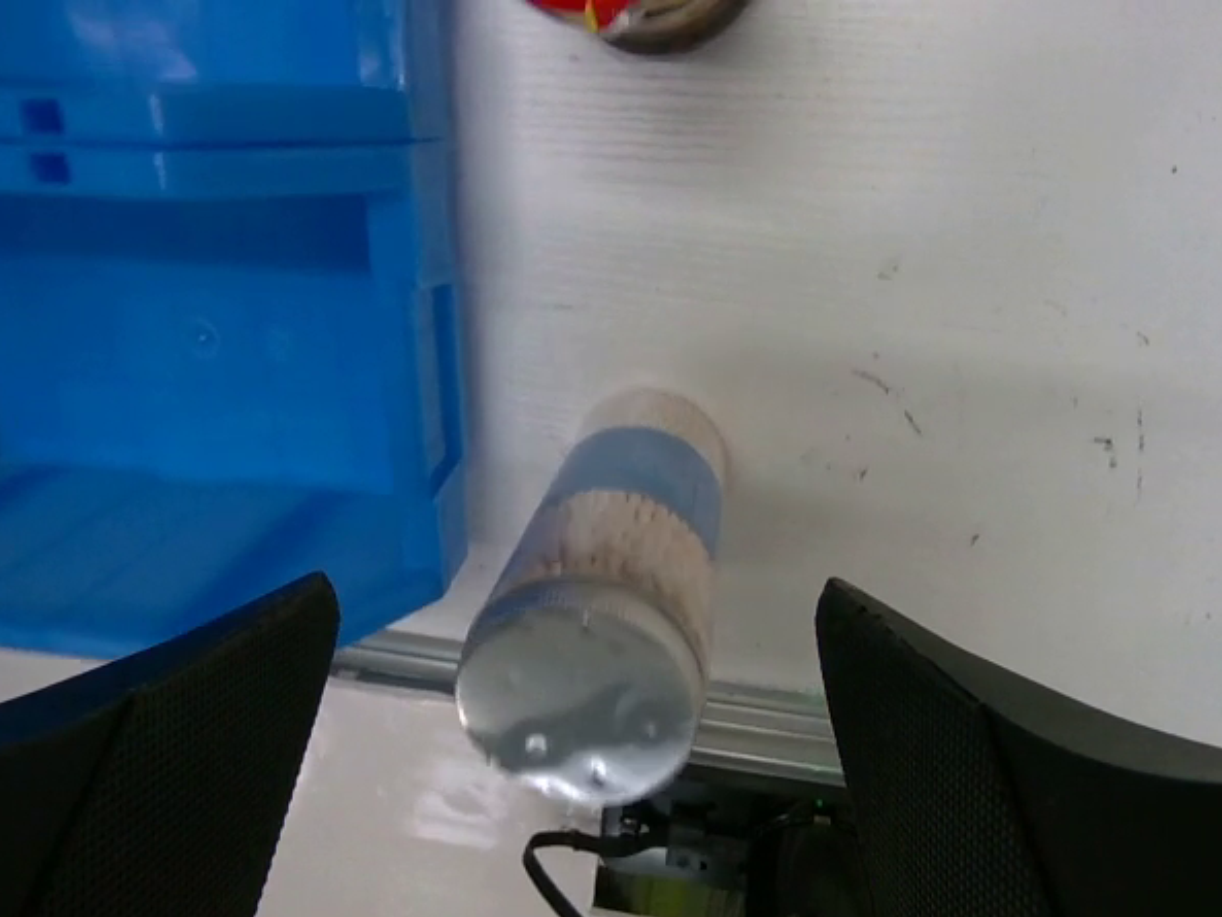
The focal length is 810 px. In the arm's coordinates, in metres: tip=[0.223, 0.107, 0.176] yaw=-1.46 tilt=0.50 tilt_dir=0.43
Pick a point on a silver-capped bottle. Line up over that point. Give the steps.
Silver-capped bottle: at (619, 526)
Going straight down, the gripper lands at: (667, 372)
Gap right in the image ~ 0.000 m
Gap up in the image ~ -0.011 m
Image right, in the arm's axes = (cos(yaw), sin(yaw)) = (cos(-1.46), sin(-1.46)) = (0.111, -0.994)
Image up, in the arm's axes = (-sin(yaw), cos(yaw)) = (0.994, 0.111)
Move = gap right * image right + gap up * image up = 0.000 * (0.111, -0.994) + (-0.011) * (0.994, 0.111) = (-0.011, -0.001) m
New position = tip + move = (0.223, 0.107) + (-0.011, -0.001) = (0.212, 0.106) m
Distance to move = sqrt((-0.011)**2 + (-0.001)**2) = 0.011 m
Lined up already (within 0.02 m)? 0.011 < 0.02, so yes
